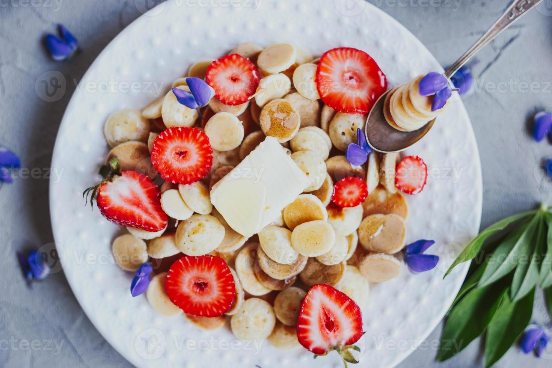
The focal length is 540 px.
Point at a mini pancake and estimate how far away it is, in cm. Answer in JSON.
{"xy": [280, 267], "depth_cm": 31.4}
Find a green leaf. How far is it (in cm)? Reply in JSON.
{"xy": [484, 236], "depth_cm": 32.1}
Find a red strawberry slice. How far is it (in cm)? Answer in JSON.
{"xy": [329, 322], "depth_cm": 30.3}
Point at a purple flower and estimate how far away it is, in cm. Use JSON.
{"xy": [195, 94], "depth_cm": 29.6}
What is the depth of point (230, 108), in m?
0.314
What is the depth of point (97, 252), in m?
0.319
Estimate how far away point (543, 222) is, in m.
0.343
